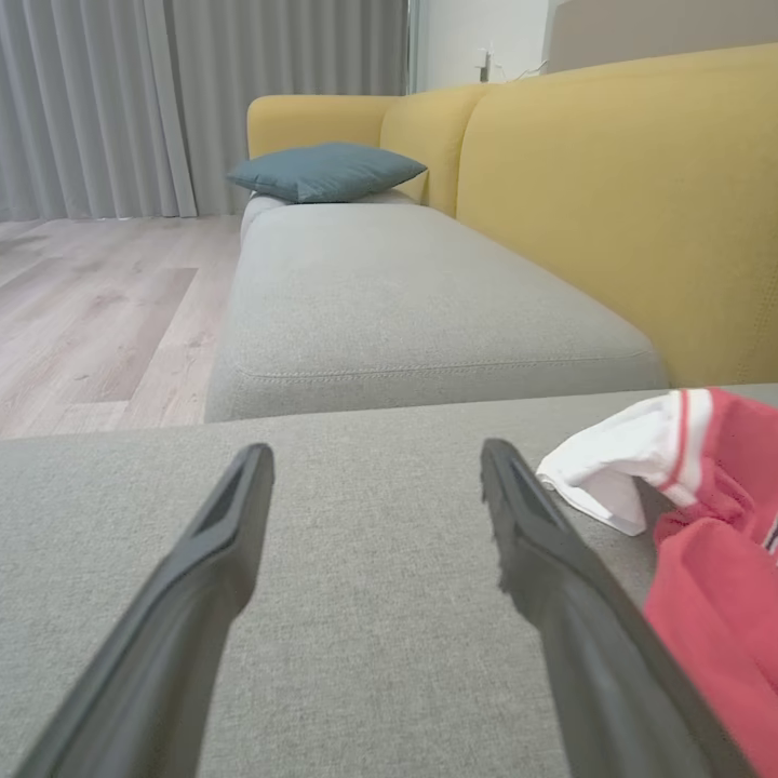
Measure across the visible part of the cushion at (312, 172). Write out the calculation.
True size ≈ 61.9 cm
Edge pixels: (230, 172), (418, 172)
Size in the image = 418 - 230 = 188 px
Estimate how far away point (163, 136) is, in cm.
318.1
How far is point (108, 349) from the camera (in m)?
1.460
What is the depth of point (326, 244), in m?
0.974
